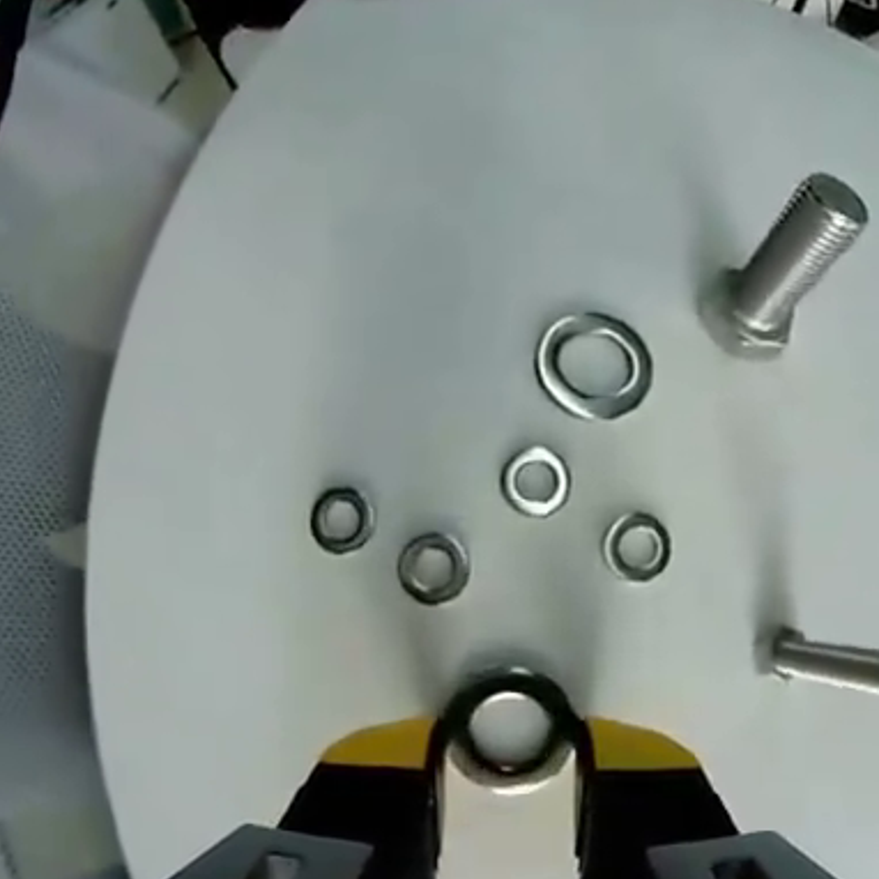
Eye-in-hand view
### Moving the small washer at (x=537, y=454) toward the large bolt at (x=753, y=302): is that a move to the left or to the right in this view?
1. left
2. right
2.

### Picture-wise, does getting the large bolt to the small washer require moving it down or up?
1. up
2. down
2.

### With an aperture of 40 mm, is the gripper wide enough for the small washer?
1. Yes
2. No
1.

